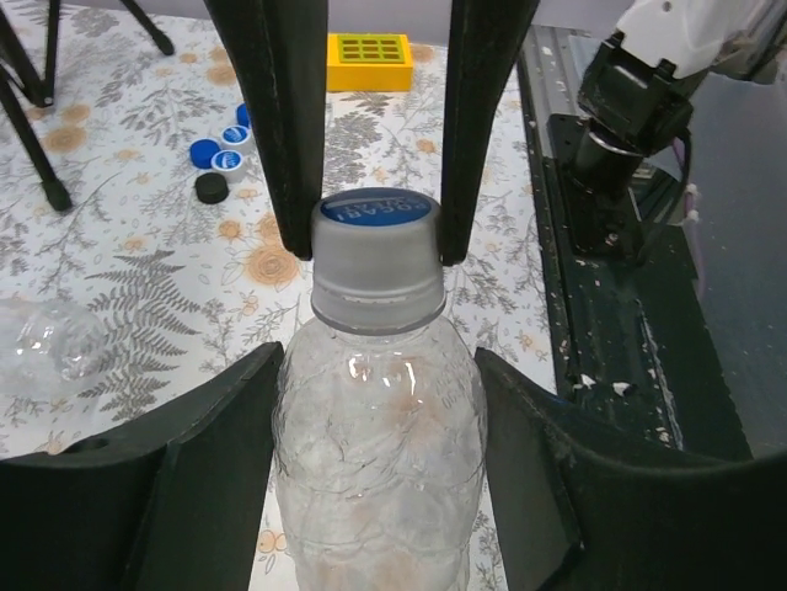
Viewing this photo upside down, on which side of the black cap at (212, 187) does the bottle at (381, 413) appear: left or right? -> Left
If the yellow block at (370, 62) were pushed straight toward the black cap at (212, 187), which way would it move from the camera's view, left or right? -> Left
In a depth map from this camera where larger values mean farther, would the bottle at (381, 413) have a smaller value than the black cap at (212, 187)? -> Yes
Would the yellow block at (370, 62) need a longer hook than the bottle at (381, 413) to pull it in to the camera? -> Yes
With pixel rows counted downward from the top edge, which has the smaller row number, the bottle at (381, 413) or the yellow block at (370, 62)? -> The yellow block
